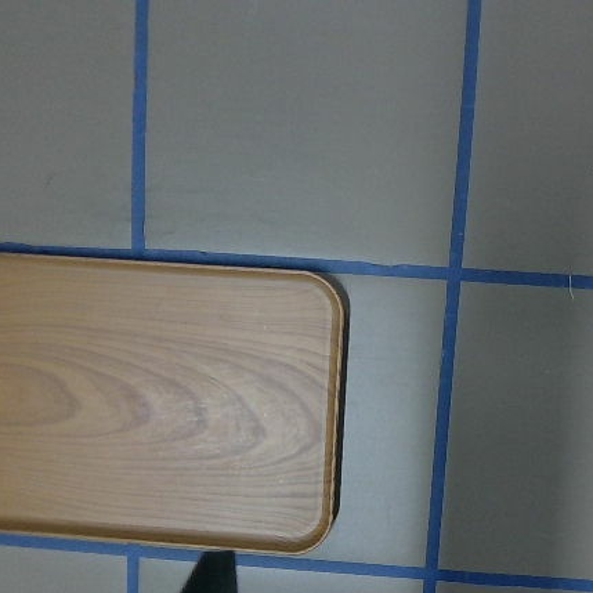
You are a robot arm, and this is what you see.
Prompt: What is the depth gap between the gripper fingertips and the tray at pixel (136, 401), along the approach direction only?
A: 159 millimetres B: 344 millimetres
Response: B

Prompt: How far is the tray at pixel (136, 401) laterally from where the fingertips are?
A: 204 millimetres to the right B: 204 millimetres to the left
Response: B

